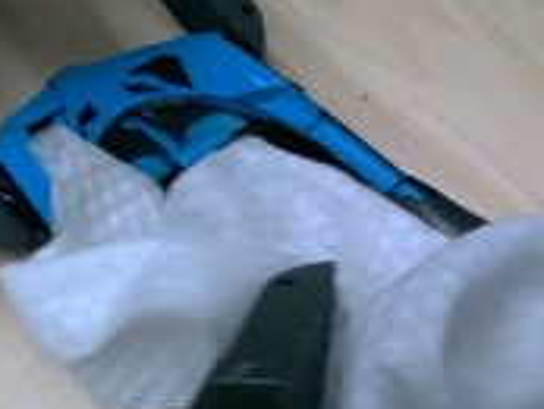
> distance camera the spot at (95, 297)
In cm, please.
About 10.6 cm.
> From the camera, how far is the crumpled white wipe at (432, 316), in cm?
About 8.2 cm.
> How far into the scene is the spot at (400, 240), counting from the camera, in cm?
About 10.5 cm.
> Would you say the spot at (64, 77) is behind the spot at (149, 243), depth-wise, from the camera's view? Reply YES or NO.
YES.
